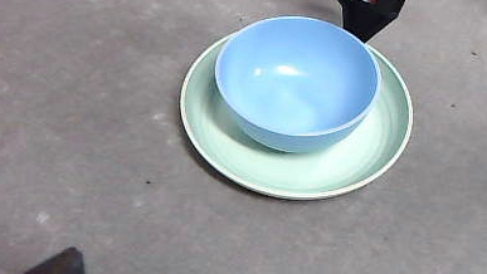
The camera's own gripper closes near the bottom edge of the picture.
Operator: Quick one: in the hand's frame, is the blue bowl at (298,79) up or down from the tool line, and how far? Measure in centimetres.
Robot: It's 7.6 centimetres down in the gripper's frame.
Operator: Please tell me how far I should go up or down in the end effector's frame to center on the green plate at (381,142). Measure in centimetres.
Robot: Move the gripper 11.5 centimetres down.
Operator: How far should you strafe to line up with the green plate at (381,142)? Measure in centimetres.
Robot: Close to 7.1 centimetres right.
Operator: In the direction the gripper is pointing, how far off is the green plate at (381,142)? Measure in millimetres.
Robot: Roughly 347 millimetres ahead of the tips.
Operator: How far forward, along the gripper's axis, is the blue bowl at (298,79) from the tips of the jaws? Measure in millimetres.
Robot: It's 405 millimetres.
